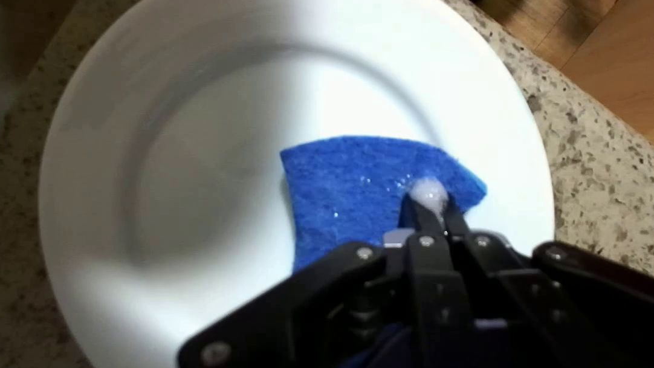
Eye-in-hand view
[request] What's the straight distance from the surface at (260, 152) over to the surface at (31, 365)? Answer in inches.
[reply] Approx. 6.3 inches.
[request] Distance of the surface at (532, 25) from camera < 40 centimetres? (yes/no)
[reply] No.
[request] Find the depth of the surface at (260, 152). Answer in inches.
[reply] Approx. 7.9 inches.
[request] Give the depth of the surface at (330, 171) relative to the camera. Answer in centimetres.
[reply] Approx. 17.5 centimetres.
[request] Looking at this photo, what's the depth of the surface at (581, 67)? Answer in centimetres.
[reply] Approx. 80.1 centimetres.
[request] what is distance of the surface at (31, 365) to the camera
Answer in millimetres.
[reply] Approx. 230 millimetres.
